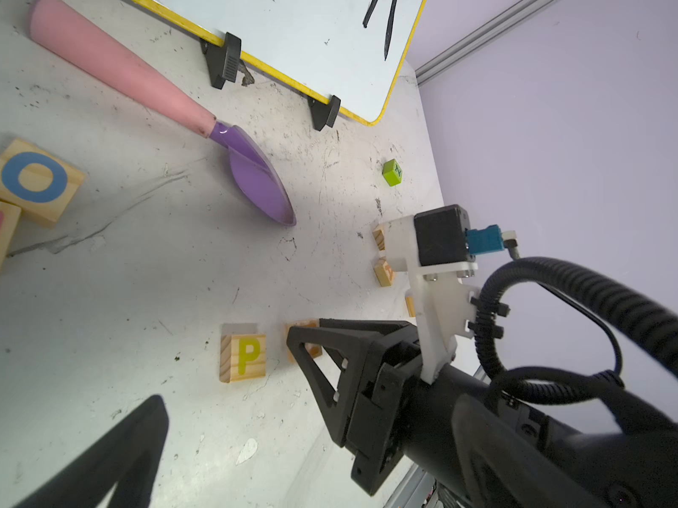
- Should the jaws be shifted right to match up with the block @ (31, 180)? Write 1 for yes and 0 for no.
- 0
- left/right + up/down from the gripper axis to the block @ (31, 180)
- You'd move 137mm left and 54mm up.
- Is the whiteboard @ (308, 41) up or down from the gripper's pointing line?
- It's up.
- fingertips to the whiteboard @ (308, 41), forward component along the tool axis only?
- 278mm or so.
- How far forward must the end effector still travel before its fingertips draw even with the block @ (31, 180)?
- Around 75mm forward.
